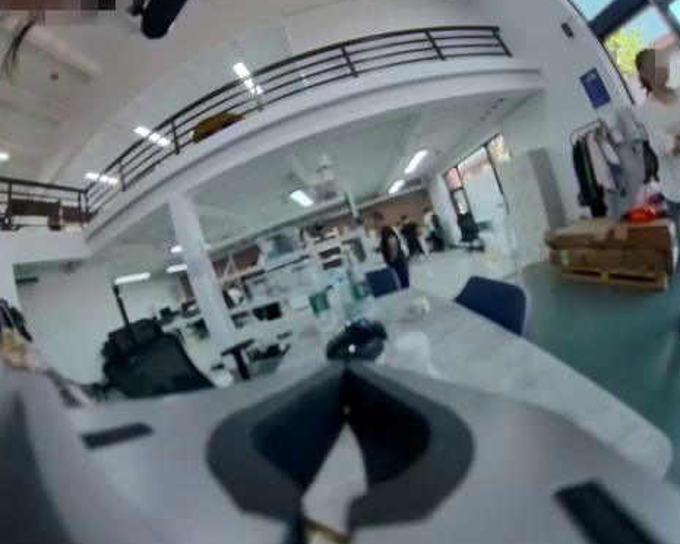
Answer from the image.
Of pixel (389, 206) and pixel (252, 59), which one is farther from the camera? Reply in plain English. -> Pixel (389, 206) lies farther out.
Out of pixel (524, 100) and pixel (265, 189), which one is the farther away? Reply in plain English. -> Pixel (265, 189) is deeper.
Which one is closer to the lens, pixel (373, 111) or pixel (480, 332), in this image? Reply in plain English. -> Pixel (480, 332), by the look of it.
